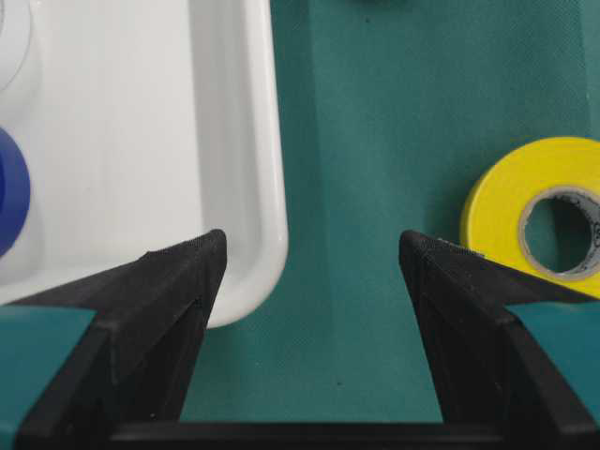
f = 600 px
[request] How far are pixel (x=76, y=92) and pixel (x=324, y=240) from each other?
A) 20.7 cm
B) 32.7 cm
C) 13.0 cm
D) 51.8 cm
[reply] C
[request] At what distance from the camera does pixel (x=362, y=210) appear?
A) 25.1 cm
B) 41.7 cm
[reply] A
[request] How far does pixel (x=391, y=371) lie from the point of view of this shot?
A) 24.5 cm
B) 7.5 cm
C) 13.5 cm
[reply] A
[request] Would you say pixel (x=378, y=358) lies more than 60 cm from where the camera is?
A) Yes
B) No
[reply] B
